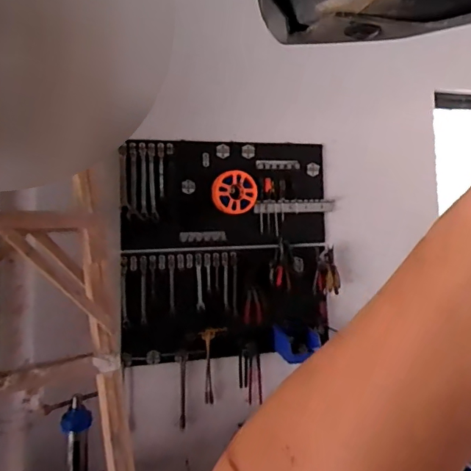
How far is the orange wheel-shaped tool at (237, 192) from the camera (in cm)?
189.1
